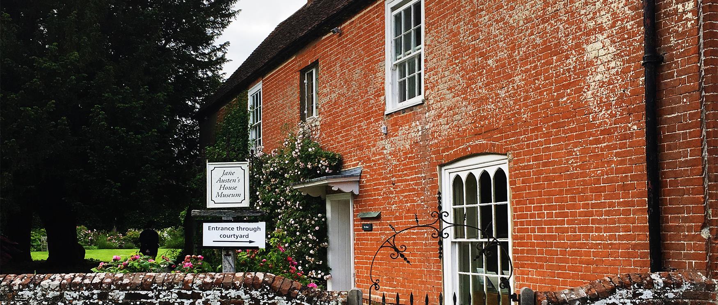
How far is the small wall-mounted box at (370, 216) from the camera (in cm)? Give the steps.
Opposite edges: (356, 216), (380, 215)
Real size ≈ 40.6 cm
Size in pixels = √((380 − 356)² + (216 − 215)²) = 24 px
Focal length ≈ 710 px
Distance from the camera = focal length × real size / size in pixels = 710 × 40.6 / 24 = 1201.1 cm
